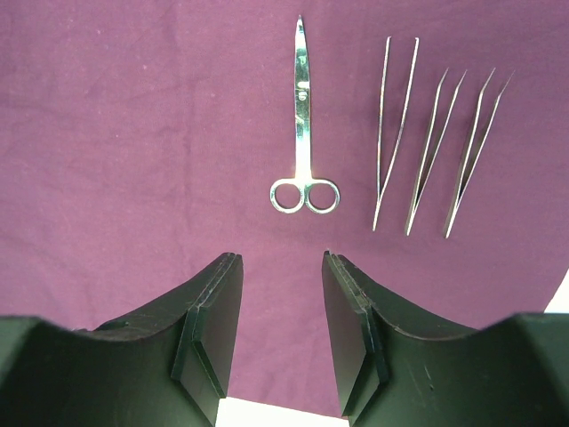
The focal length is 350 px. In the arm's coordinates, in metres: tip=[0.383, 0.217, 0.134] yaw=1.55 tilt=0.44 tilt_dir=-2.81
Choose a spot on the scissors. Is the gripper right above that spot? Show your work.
Scissors: pixel (303, 180)
Going straight down, the gripper lands at: (305, 165)
Offset right in the picture ≈ -0.001 m
Offset up in the picture ≈ -0.011 m
Picture right, in the arm's axes = (cos(yaw), sin(yaw)) = (cos(1.55), sin(1.55)) = (0.021, 1.000)
Picture up, in the arm's axes = (-sin(yaw), cos(yaw)) = (-1.000, 0.021)
Move = offset right × picture right + offset up × picture up = -0.001 × (0.021, 1.000) + (-0.011) × (-1.000, 0.021) = (0.011, -0.001) m
New position = tip + move = (0.383, 0.217) + (0.011, -0.001) = (0.394, 0.216) m
Length of the move = √(0.011² + (-0.001)²) = 0.011 m
Lined up (within 0.02 m)? 0.011 < 0.02, so yes
